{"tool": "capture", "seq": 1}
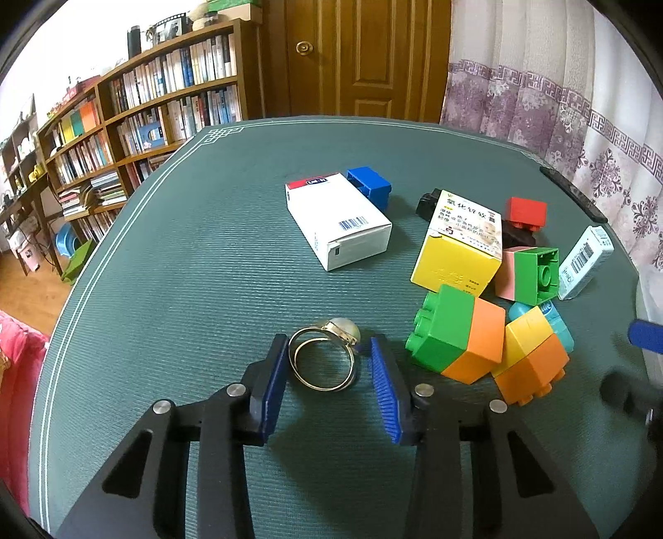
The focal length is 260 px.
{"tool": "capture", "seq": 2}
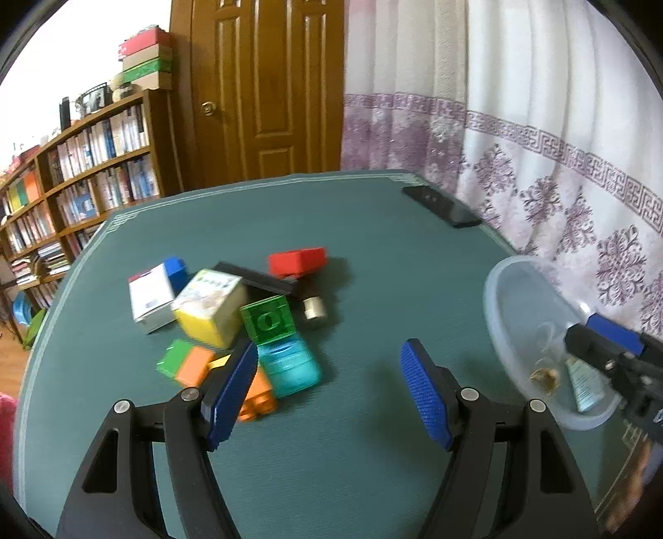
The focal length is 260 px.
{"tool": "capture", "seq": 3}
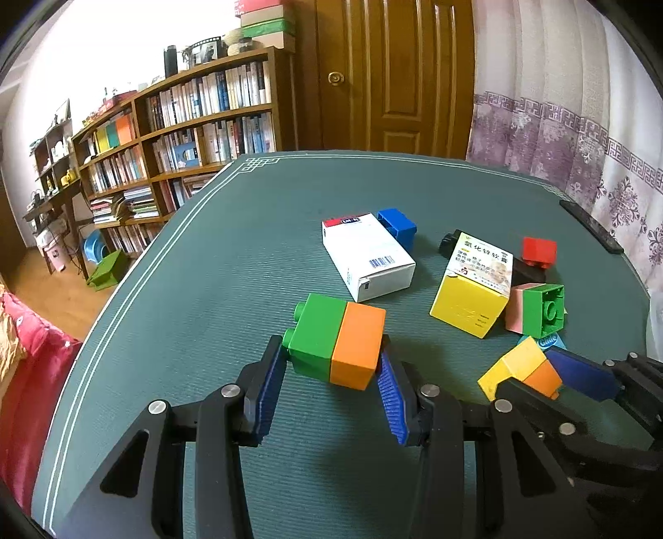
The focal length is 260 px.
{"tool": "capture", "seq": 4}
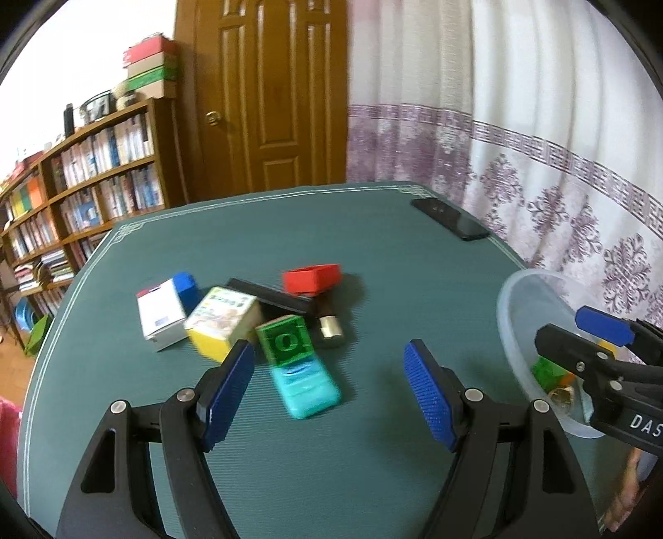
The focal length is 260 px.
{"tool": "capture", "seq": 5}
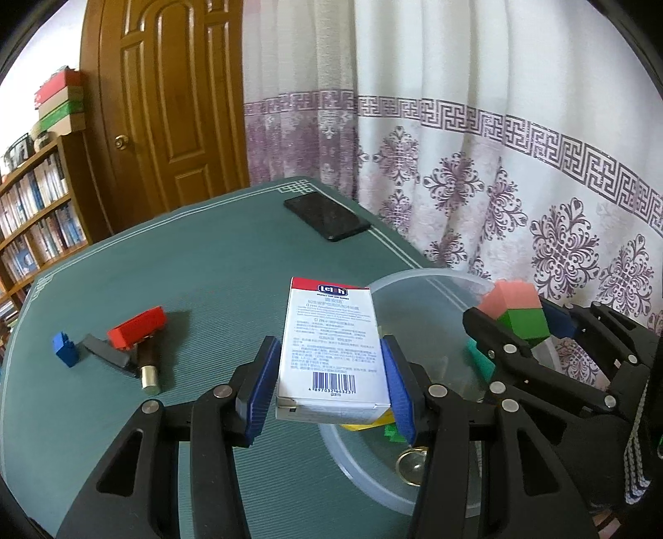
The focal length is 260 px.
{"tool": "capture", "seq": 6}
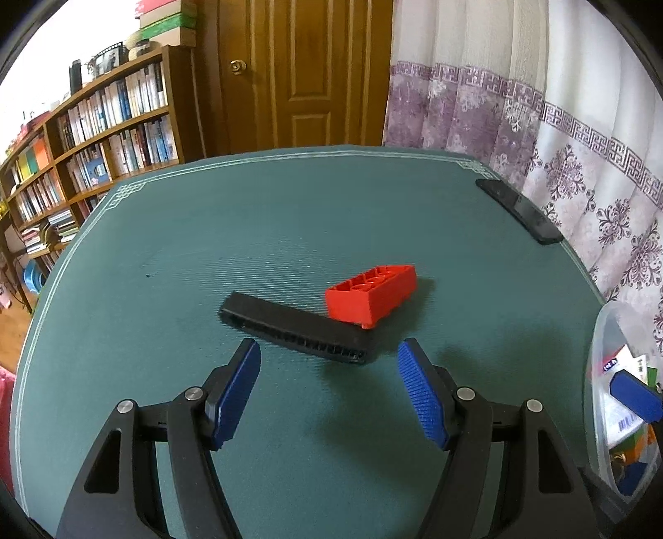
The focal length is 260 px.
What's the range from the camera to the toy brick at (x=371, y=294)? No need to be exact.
14 centimetres
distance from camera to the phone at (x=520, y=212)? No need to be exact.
30 centimetres
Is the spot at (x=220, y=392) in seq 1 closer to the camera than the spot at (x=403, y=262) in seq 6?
yes
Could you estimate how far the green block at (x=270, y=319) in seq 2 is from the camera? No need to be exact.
19 centimetres
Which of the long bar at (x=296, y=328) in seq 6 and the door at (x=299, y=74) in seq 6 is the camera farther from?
the door
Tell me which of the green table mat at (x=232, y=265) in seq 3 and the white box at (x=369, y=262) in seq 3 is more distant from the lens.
the green table mat
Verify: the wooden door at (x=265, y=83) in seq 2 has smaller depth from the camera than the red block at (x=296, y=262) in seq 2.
no
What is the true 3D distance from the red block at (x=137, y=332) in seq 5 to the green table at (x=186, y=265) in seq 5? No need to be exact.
15 centimetres
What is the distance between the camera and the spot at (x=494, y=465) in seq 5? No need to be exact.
5 centimetres
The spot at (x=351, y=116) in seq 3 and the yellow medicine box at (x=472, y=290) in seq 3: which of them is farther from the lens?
the spot at (x=351, y=116) in seq 3
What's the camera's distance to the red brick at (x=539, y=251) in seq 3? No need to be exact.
16 centimetres
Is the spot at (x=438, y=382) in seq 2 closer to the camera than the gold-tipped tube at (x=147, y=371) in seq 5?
yes
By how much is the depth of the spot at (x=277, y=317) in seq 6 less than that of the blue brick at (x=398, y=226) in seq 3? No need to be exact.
5 centimetres
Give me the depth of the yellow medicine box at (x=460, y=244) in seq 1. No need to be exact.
12 centimetres
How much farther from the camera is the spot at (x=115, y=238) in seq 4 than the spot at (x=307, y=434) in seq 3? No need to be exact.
28 centimetres
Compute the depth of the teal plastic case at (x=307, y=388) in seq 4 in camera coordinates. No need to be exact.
18 centimetres
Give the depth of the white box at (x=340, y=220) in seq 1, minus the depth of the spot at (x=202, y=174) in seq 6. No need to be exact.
-19 centimetres
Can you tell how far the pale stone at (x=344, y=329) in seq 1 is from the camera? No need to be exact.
12 centimetres
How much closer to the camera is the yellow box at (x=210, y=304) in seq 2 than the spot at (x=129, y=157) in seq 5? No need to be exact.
64 centimetres
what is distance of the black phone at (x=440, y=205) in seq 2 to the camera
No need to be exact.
43 centimetres
